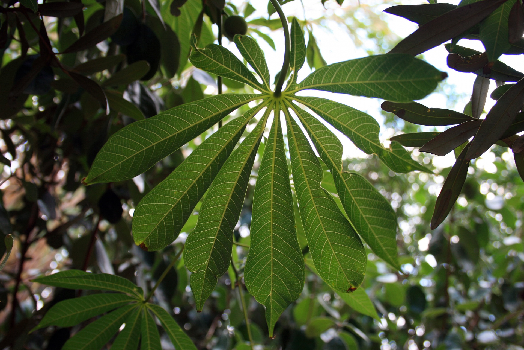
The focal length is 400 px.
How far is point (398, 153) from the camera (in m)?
0.300
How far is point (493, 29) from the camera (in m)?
0.269
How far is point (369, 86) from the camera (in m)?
0.272
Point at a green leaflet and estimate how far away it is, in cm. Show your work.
Position in the image: (274, 235)
Endpoints: (272, 336), (277, 107)
Apparent size = sqrt((277 - 272)^2 + (336 - 107)^2) = 229 px
True size: about 18.0 cm
Depth = focal length * true size / apparent size = 400 * 18.0 / 229 = 31.4 cm
